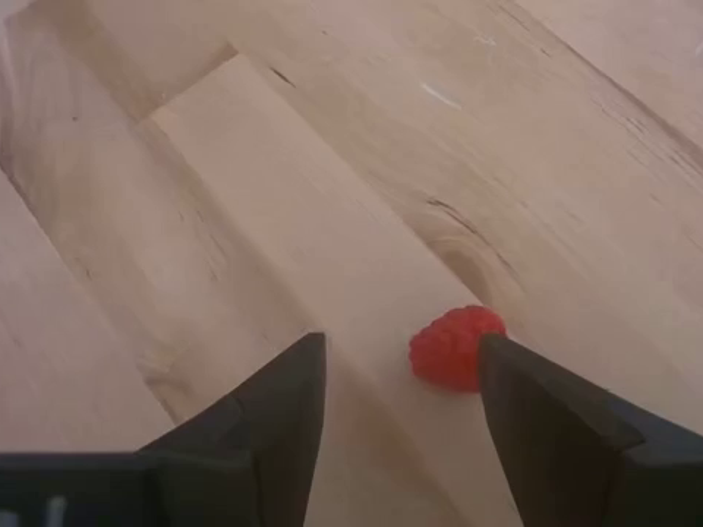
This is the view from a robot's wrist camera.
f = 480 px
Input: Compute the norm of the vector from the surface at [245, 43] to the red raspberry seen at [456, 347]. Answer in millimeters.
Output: The distance separating the surface at [245, 43] and the red raspberry seen at [456, 347] is roughly 139 millimeters.
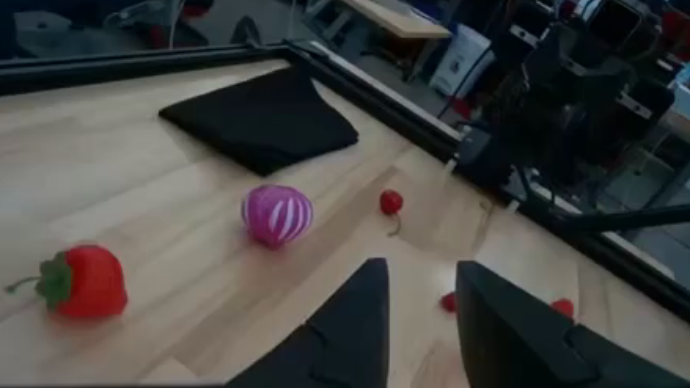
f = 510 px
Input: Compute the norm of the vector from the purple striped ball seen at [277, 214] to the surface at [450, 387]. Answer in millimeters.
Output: The distance separating the purple striped ball seen at [277, 214] and the surface at [450, 387] is roughly 180 millimeters.
